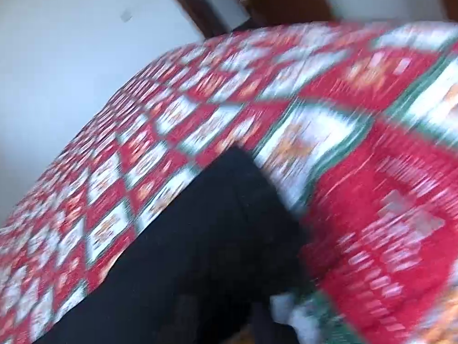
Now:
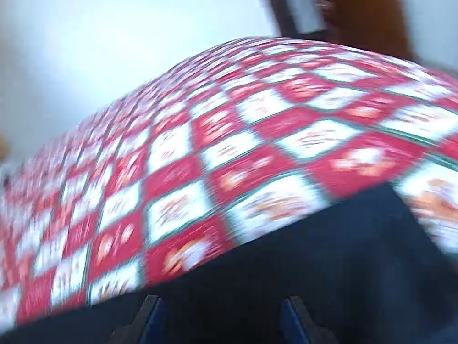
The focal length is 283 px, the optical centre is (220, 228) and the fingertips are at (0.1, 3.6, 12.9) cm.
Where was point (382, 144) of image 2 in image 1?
[256, 113]
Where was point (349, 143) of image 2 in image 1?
[231, 122]
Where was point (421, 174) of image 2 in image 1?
[281, 125]
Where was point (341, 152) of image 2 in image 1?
[224, 133]
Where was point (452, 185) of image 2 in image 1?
[306, 123]
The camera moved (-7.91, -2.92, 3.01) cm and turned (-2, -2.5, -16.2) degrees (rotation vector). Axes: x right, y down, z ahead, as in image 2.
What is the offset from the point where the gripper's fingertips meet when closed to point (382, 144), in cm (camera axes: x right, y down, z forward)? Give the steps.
Same point in image 1: (256, 113)
Lens distortion: too large to triangulate
Estimated depth ≈ 23.9 cm
Right of the camera ≈ 16.1 cm
Down from the camera ≈ -8.3 cm
From the fingertips = (right, down, depth) − fingertips = (16.1, -8.3, 23.9) − (0.1, 3.6, 12.9) = (16.0, -11.9, 11.0) cm
Between the fingers? no
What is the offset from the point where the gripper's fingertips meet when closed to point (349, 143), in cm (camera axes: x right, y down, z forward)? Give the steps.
Same point in image 1: (231, 122)
Lens distortion: too large to triangulate
Estimated depth ≈ 27.5 cm
Right of the camera ≈ 14.0 cm
Down from the camera ≈ -9.3 cm
From the fingertips = (right, down, depth) − fingertips = (14.0, -9.3, 27.5) − (0.1, 3.6, 12.9) = (13.9, -12.9, 14.6) cm
Between the fingers? no
